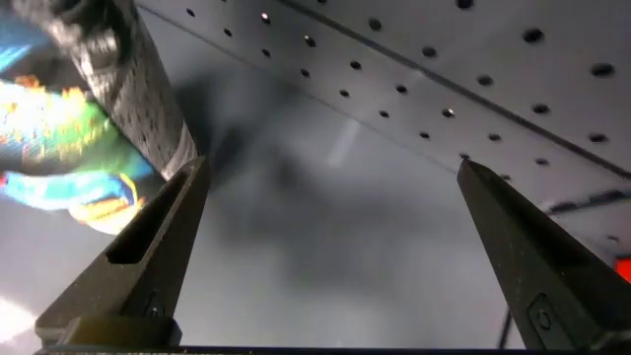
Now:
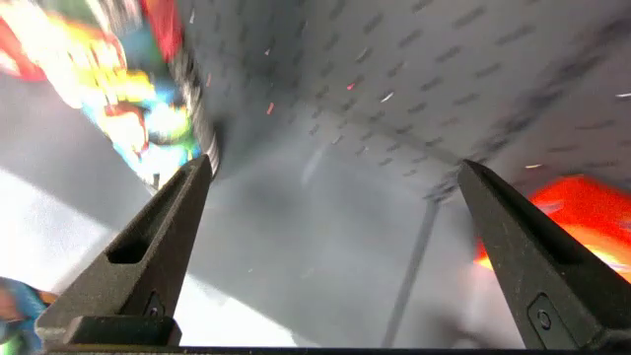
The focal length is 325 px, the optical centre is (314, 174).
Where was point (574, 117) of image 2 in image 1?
out of view
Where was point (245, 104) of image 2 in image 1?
[219, 33]
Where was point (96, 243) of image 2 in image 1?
out of view
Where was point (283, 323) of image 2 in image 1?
out of view
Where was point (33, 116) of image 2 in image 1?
out of view
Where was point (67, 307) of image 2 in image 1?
on the gripper
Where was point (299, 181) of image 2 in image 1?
[312, 173]
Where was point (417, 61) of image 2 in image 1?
out of view
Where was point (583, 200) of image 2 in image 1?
out of view
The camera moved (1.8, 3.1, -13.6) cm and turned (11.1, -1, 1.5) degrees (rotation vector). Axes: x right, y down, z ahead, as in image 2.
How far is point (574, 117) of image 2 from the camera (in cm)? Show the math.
In image 1: out of view, so can't triangulate
Depth ≈ 21.3 cm
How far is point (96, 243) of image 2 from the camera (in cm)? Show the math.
In image 1: out of view, so can't triangulate
Depth ≈ 27.9 cm
